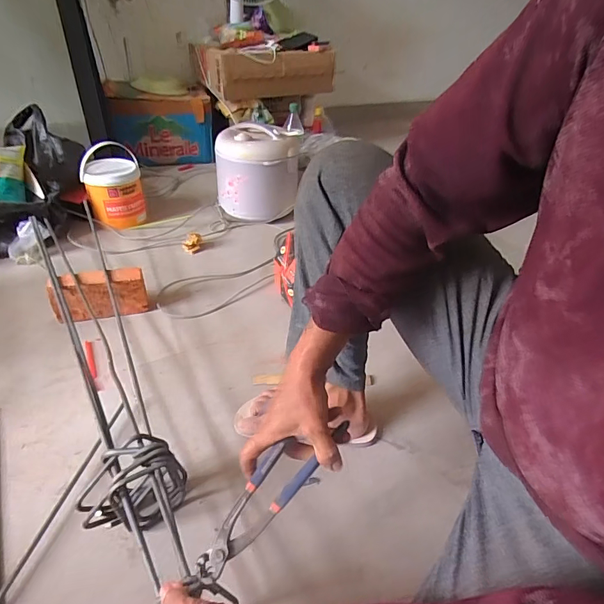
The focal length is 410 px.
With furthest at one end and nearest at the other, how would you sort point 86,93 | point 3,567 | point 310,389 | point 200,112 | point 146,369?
point 200,112 → point 86,93 → point 146,369 → point 3,567 → point 310,389

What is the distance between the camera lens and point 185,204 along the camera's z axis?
1.401m

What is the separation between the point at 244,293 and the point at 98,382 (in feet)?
1.249

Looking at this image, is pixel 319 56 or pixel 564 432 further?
pixel 319 56

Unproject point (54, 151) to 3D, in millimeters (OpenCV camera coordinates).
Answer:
(-689, -419, 1145)

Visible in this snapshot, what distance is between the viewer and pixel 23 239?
1.052 m

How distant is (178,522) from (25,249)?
2.717 feet

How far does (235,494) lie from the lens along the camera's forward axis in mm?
644

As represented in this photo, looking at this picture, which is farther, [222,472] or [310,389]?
[222,472]

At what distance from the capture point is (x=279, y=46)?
1.514m

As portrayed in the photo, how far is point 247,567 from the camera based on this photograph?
0.550 metres

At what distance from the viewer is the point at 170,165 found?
1.585 metres

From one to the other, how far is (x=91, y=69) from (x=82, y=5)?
176 millimetres

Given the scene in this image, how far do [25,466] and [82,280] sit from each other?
380 mm

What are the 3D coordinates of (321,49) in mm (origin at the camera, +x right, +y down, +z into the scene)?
(76, -972, 1567)

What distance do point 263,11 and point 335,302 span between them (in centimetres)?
165.8

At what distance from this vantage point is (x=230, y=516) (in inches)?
17.38

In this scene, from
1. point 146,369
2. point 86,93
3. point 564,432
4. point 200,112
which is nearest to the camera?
point 564,432

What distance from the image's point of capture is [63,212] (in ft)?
3.770

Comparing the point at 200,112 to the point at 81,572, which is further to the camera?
the point at 200,112

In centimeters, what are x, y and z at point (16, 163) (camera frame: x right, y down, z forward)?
(-73.3, -35.5, 105.9)

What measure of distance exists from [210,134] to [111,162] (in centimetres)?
51.4

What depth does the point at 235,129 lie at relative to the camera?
1.229 metres
